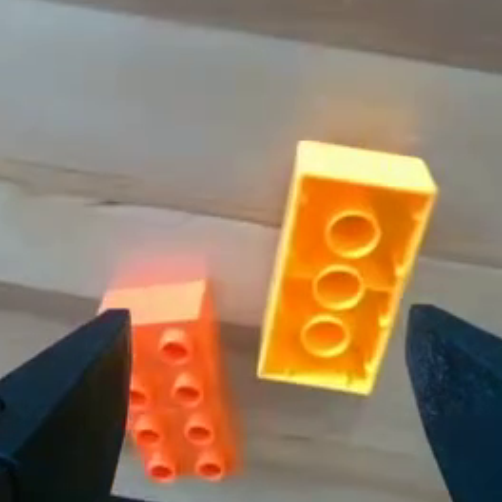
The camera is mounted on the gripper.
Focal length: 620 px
Which side of the image, right or left, is nearer to the orange block located at (x=164, y=381)? Answer: Left
To nest the orange block located at (x=164, y=381) onto the yellow block located at (x=343, y=269), which horizontal direction must the orange block located at (x=164, y=381) move as the camera sees it: left or right? Answer: Right
